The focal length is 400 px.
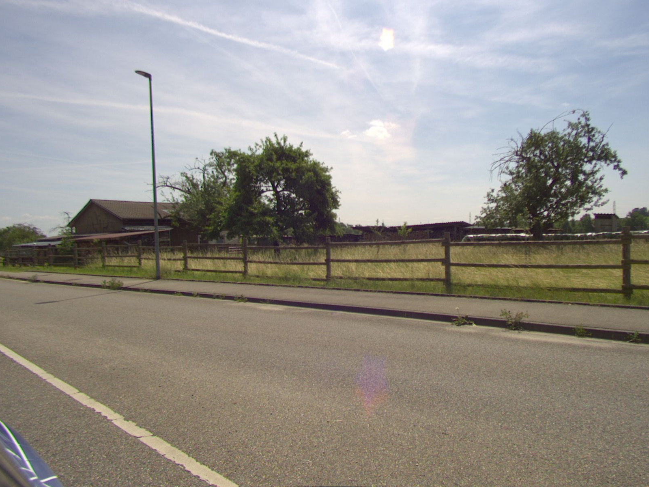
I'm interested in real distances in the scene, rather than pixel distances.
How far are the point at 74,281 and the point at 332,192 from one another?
15.1 m

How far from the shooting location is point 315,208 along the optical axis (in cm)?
2727

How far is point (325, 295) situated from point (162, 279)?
8.79 metres

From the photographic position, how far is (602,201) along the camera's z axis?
2231 centimetres

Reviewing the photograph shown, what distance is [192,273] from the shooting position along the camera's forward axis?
55.8ft

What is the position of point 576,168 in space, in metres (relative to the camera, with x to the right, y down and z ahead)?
(13.59, -3.95, 21.39)

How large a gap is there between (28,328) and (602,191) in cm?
2633

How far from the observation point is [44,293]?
48.8 feet

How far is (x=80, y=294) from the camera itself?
46.3 ft

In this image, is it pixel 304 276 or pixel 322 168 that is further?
pixel 322 168

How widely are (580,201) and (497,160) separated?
6.15 meters

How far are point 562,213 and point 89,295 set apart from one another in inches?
980

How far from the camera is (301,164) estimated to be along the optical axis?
999 inches

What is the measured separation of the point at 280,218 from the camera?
2492cm

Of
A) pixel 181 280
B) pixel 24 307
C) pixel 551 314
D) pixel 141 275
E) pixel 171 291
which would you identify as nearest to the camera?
pixel 551 314

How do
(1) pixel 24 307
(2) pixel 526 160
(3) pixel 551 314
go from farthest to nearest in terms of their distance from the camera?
(2) pixel 526 160, (1) pixel 24 307, (3) pixel 551 314

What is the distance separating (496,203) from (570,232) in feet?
17.2

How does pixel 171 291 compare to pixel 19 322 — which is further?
pixel 171 291

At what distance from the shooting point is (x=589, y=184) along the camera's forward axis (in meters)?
24.5

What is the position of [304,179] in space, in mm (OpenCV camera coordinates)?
(-1243, -3773, 24552)

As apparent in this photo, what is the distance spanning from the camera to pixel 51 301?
40.1ft

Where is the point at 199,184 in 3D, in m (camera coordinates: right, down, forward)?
(-10.77, -4.94, 35.25)

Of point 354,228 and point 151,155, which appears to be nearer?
point 151,155
